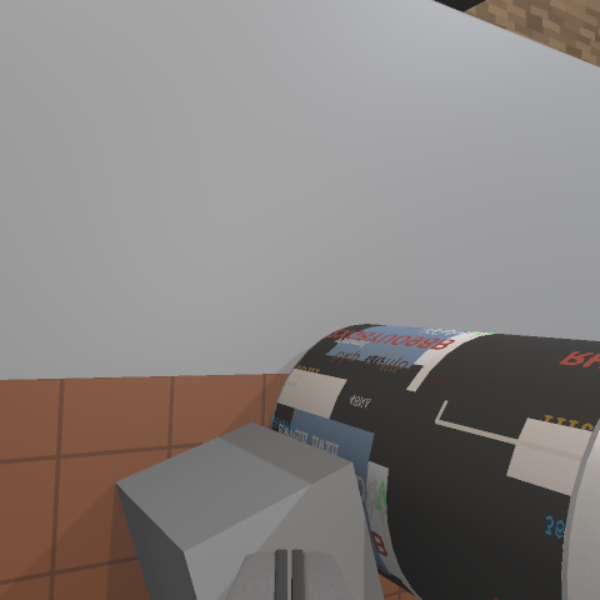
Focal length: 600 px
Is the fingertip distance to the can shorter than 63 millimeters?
yes

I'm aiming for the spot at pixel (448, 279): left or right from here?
right

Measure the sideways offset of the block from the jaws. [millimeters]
left by 10

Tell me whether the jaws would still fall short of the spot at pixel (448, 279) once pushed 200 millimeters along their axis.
no

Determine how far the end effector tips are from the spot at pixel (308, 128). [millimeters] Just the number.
137

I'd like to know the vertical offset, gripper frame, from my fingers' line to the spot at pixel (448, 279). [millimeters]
up by 9

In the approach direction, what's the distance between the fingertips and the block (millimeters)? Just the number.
15

